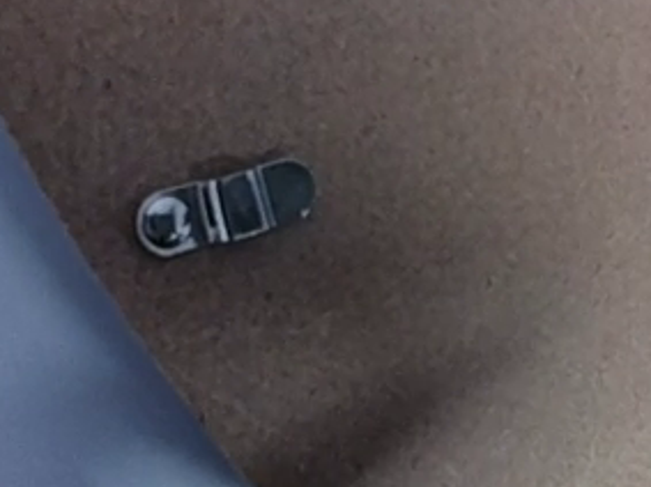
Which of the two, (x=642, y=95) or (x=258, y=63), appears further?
(x=642, y=95)

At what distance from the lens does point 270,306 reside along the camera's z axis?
122mm

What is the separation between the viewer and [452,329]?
139 millimetres

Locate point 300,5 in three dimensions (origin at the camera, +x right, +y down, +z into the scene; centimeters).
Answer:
(-0.5, -3.8, 12.4)

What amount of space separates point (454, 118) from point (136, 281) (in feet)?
0.210

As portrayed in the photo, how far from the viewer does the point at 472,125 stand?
14.1 centimetres

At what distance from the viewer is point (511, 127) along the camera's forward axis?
0.146 m

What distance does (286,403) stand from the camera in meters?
0.123

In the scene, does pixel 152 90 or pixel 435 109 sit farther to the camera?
pixel 435 109

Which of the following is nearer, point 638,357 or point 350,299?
point 350,299

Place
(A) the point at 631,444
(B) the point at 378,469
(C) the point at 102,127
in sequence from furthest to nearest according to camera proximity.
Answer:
(A) the point at 631,444, (B) the point at 378,469, (C) the point at 102,127

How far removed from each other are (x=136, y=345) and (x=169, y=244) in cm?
1.7

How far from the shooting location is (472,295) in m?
0.141

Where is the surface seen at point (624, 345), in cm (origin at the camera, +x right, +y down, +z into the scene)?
(6.5, 2.3, 16.2)

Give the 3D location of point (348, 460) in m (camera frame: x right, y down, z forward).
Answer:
(0.003, 0.036, 0.128)

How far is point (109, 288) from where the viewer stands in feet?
0.364

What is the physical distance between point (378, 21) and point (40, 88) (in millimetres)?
58

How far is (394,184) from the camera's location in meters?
0.133

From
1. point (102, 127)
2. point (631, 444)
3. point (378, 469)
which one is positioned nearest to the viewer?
point (102, 127)

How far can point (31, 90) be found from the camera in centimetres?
10.5

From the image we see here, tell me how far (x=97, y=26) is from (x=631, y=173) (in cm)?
11.6

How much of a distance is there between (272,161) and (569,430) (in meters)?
0.084
